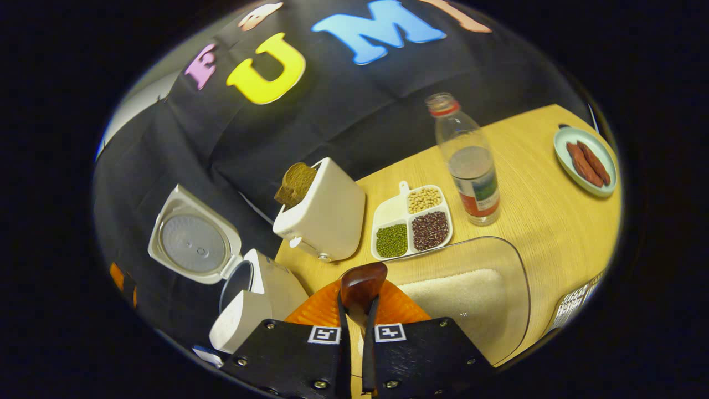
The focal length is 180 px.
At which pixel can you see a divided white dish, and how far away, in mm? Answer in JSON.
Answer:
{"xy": [409, 221], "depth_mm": 323}

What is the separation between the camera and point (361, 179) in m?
0.587

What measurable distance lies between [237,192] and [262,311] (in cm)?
75.4

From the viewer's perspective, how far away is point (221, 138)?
0.568 m

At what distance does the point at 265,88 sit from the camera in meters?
0.428

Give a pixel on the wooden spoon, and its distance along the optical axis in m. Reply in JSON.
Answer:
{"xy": [363, 285], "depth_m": 0.092}

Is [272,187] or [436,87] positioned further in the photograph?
[272,187]

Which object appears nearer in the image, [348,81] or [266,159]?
[348,81]

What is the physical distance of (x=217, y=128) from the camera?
0.537 metres

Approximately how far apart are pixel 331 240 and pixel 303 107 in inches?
18.80

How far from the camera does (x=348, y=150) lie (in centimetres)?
57.3

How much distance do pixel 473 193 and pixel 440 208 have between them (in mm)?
117

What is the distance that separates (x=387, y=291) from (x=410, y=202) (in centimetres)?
27.0

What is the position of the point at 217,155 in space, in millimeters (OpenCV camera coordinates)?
(-636, -241, 612)

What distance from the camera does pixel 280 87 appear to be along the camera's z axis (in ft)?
1.407

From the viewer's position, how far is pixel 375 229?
0.367 meters

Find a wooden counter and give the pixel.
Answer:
(532, 221)

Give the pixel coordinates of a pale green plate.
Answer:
(587,160)

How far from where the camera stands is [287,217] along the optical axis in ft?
1.000

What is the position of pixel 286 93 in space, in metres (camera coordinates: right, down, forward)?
(-0.234, -0.406, 0.455)

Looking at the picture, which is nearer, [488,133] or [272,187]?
[488,133]
